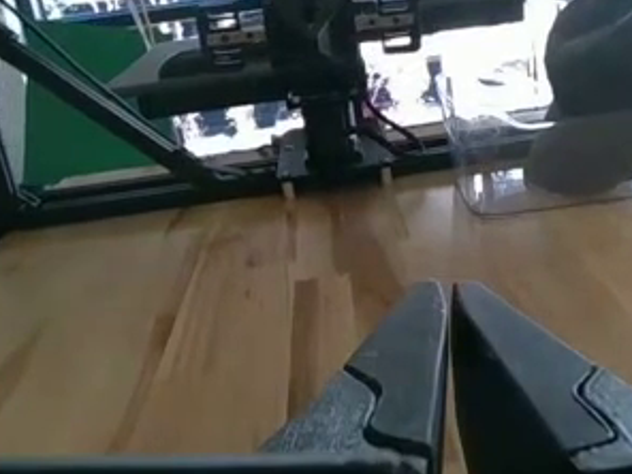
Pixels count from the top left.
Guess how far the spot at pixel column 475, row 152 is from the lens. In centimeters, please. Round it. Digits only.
62
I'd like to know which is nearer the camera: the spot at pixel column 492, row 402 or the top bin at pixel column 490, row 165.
spot at pixel column 492, row 402
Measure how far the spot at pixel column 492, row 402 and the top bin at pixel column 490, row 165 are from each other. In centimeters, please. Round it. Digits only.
57
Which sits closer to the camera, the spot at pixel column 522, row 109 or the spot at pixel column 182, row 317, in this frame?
spot at pixel column 182, row 317
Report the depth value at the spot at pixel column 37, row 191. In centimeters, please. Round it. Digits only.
84
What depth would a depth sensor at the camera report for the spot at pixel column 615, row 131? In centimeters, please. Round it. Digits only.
58
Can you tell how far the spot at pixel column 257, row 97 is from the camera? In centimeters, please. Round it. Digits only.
73
